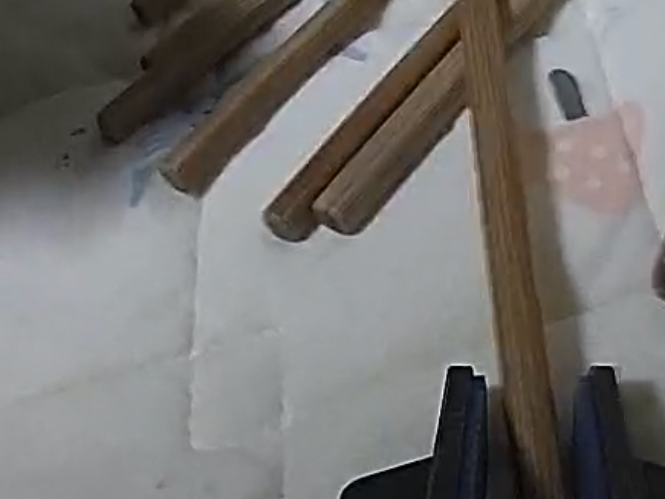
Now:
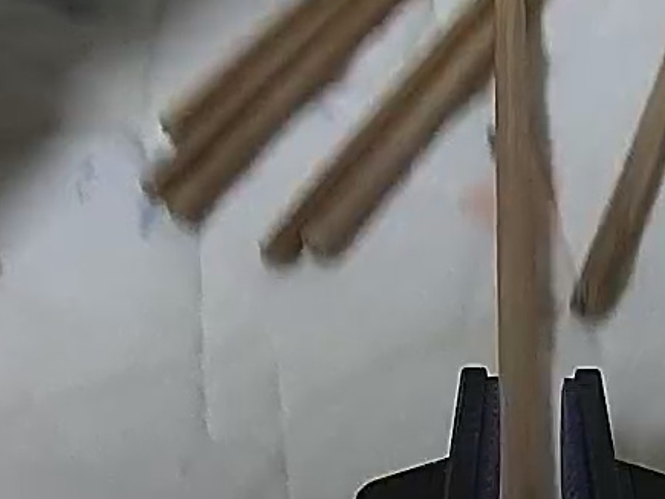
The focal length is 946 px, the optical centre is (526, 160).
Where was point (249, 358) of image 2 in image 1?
[247, 352]
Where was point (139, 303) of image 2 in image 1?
[124, 286]
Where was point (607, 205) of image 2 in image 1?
out of view
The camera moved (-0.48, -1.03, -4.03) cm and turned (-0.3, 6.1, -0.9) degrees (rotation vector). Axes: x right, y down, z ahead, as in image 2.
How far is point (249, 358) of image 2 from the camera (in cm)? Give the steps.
In image 1: (247, 352)
Lens distortion: too large to triangulate
Depth ≈ 17.5 cm
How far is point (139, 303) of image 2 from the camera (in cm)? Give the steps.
In image 1: (124, 286)
Lens distortion: too large to triangulate
Depth ≈ 18.3 cm
